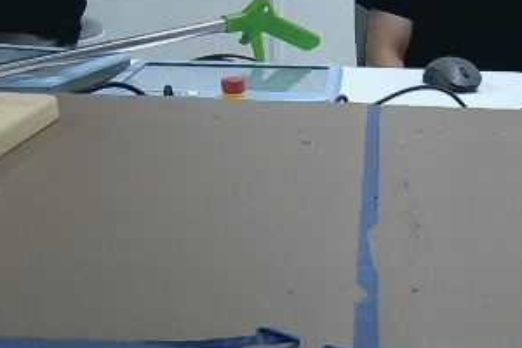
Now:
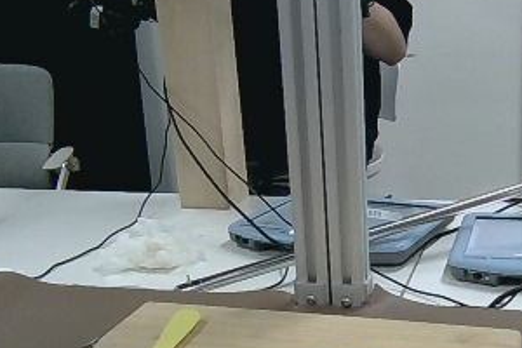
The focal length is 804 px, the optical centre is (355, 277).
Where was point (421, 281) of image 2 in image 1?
hidden
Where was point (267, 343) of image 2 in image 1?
out of view
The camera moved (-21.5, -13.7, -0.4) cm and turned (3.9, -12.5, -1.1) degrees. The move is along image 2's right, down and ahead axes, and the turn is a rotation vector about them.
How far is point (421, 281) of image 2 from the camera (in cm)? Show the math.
In image 1: hidden, so can't triangulate
Estimated depth: about 105.2 cm
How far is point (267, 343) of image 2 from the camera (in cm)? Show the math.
In image 1: out of view, so can't triangulate
Estimated depth: about 62.8 cm
